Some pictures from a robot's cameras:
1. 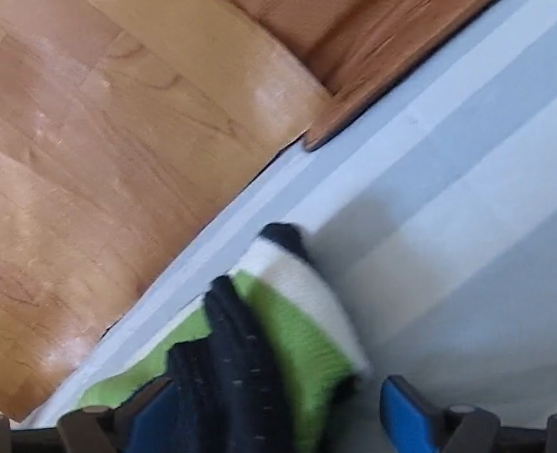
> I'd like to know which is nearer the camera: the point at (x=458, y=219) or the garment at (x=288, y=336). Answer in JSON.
{"result": "garment at (x=288, y=336)"}
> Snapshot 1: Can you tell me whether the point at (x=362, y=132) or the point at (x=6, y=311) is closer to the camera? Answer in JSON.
{"result": "point at (x=362, y=132)"}
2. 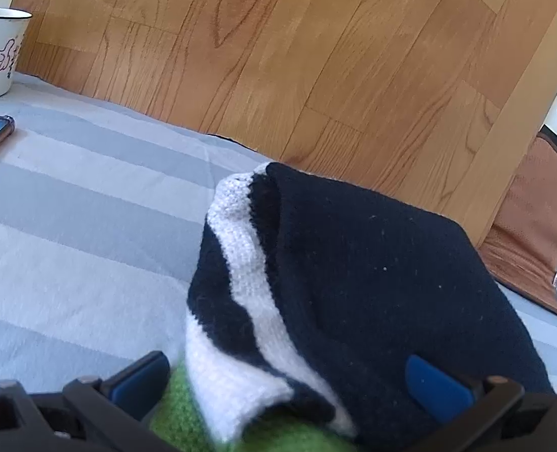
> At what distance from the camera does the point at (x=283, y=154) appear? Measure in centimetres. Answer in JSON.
{"result_cm": 45.4}
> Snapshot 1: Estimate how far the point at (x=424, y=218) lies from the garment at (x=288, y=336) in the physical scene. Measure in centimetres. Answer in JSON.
{"result_cm": 9.0}
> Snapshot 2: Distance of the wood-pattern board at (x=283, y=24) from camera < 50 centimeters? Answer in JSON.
{"result": true}
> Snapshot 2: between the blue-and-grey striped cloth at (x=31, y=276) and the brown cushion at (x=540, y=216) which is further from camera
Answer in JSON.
{"result": "brown cushion"}
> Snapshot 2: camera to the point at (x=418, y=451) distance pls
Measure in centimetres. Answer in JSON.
{"result_cm": 5.8}
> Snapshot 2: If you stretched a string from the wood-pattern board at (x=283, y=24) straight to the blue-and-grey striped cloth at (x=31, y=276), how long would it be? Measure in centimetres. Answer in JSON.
{"result_cm": 36.1}
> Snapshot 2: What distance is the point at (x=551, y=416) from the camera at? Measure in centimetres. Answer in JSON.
{"result_cm": 6.1}
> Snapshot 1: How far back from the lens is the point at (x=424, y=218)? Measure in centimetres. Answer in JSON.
{"result_cm": 20.2}
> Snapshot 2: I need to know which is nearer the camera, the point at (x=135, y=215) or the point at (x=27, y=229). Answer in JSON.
{"result": "point at (x=27, y=229)"}
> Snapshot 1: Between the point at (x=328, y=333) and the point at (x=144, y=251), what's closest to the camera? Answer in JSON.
{"result": "point at (x=328, y=333)"}
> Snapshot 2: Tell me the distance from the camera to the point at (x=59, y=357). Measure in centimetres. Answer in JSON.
{"result_cm": 12.1}
